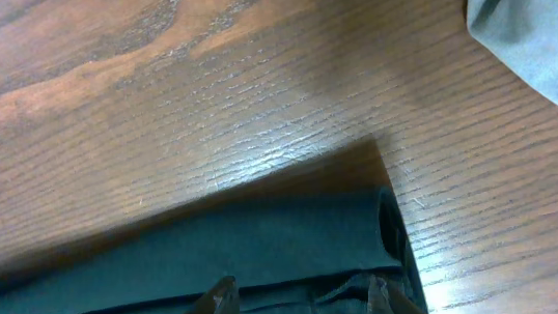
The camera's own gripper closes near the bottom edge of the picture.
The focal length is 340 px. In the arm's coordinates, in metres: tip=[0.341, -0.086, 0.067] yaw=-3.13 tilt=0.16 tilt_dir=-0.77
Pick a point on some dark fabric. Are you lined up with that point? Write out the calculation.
Dark fabric: at (296, 246)
Going straight down, the gripper lands at: (319, 209)
Gap right in the image ≈ -0.010 m
Gap up in the image ≈ -0.018 m
Image right, in the arm's axes = (cos(yaw), sin(yaw)) = (cos(-3.13), sin(-3.13)) = (-1.000, -0.012)
Image up, in the arm's axes = (-sin(yaw), cos(yaw)) = (0.012, -1.000)
Move = gap right · image right + gap up · image up = -0.010 · (-1.000, -0.012) + (-0.018) · (0.012, -1.000) = (0.010, 0.018) m
Target = tip + move = (0.341, -0.086) + (0.010, 0.018) = (0.351, -0.068) m
Length of the move = √(0.010² + 0.018²) = 0.021 m
Lined up (within 0.02 m)? 0.021 ≥ 0.02, so no
